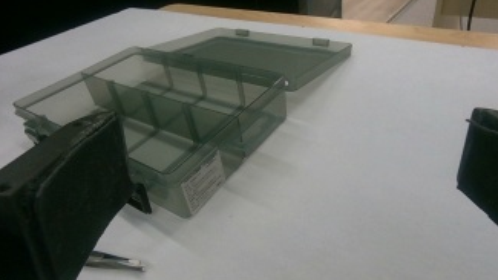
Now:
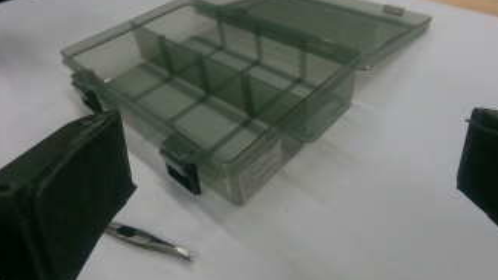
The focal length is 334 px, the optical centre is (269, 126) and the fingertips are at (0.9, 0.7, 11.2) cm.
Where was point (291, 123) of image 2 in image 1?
[227, 137]
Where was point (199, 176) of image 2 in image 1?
[149, 197]
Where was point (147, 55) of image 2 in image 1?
[100, 102]
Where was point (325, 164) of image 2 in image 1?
[265, 173]
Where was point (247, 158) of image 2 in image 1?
[187, 169]
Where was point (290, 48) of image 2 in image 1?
[228, 80]
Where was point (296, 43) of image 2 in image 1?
[232, 75]
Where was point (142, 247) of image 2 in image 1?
[95, 266]
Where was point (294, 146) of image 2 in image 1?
[236, 161]
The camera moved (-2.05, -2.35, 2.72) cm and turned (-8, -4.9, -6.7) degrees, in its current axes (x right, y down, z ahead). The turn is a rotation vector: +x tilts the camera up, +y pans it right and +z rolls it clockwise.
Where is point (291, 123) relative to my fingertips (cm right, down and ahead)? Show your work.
In image 1: (227, 137)
Lens distortion: small
Corrected for the turn = (227, 137) rotated by (8, 4.9, 6.7) degrees = (257, 87)
Parallax in y = 87 - 123 = -36 px
Pixels from centre = 87 - 126 = -39 px
Depth = (focal length * move down - pixels from centre * move ahead) / parallax = (334 * (-2.35) - (-39) * 2.72) / (-36) = (-784.9 - (-106.08)) / (-36) = -678.82 / (-36) = 18.9 cm
Right of the camera = (x - centre x) * depth / focal length = (291 - 269) * 18.9 / 334 = 1.2 cm
Down from the camera = (y - centre y) * depth / focal length = (123 - 126) * 18.9 / 334 = -0.2 cm
From the fingertips = (right, down, depth) - fingertips = (1.2, -0.2, 18.9) - (0.9, 0.7, 11.2) = (0.3, -0.9, 7.7) cm
Would the fingertips close on that exact spot? no
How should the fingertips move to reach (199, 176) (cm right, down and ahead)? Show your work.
In image 1: (149, 197)
Lens distortion: small
Corrected for the turn = (149, 197) rotated by (8, 4.9, 6.7) degrees = (178, 136)
Parallax in y = 136 - 176 = -40 px
Pixels from centre = 136 - 126 = 10 px
Depth = (focal length * move down - pixels from centre * move ahead) / parallax = (334 * (-2.35) - 10 * 2.72) / (-40) = (-784.9 - 27.2) / (-40) = -812.1 / (-40) = 20.3 cm
Right of the camera = (x - centre x) * depth / focal length = (199 - 269) * 20.3 / 334 = -4.3 cm
Down from the camera = (y - centre y) * depth / focal length = (176 - 126) * 20.3 / 334 = 3.0 cm
From the fingertips = (right, down, depth) - fingertips = (-4.3, 3.0, 20.3) - (0.9, 0.7, 11.2) = (-5.2, 2.3, 9.1) cm
Would the fingertips close on that exact spot? no
